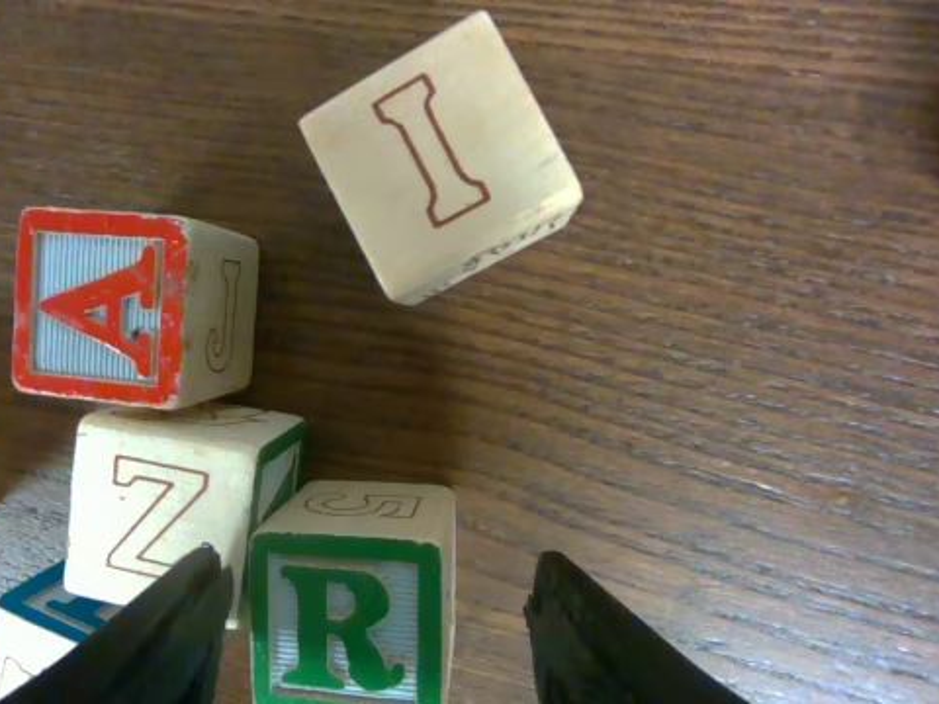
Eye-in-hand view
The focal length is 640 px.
To line the gripper up with the green-faced cube near (188, 472), it should move 1.1 inches to the left and 0.5 inches up.
The forward distance from the fingertips along the gripper's axis to the green-faced cube near (188, 472) is 0.4 inches.
